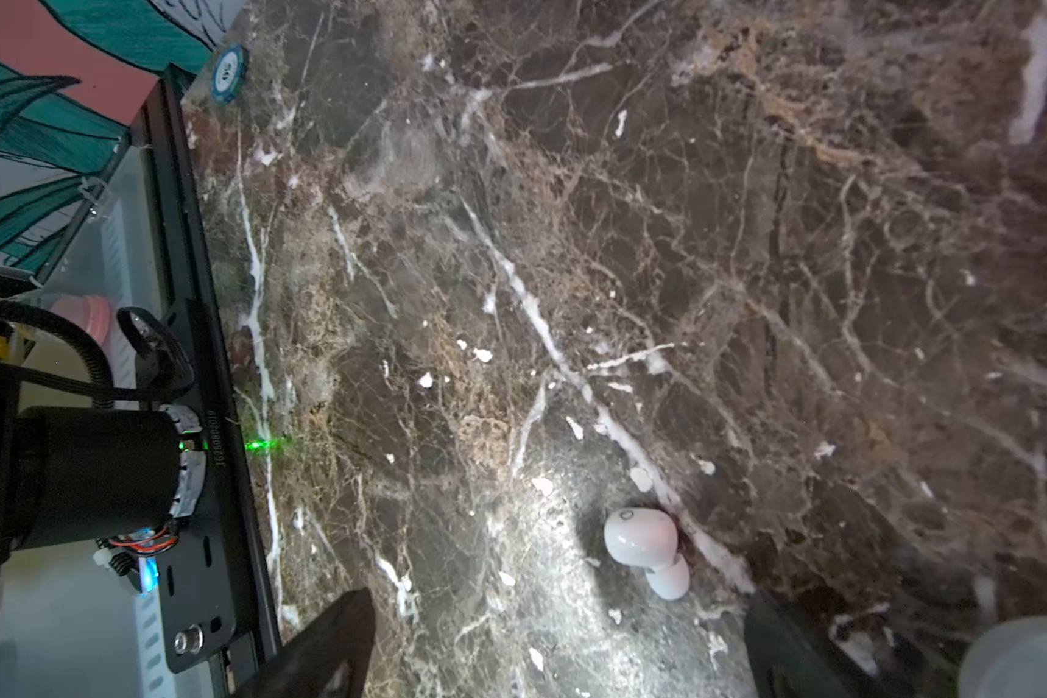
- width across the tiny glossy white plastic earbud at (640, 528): 2.2 cm.
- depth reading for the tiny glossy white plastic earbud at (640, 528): 12.5 cm.
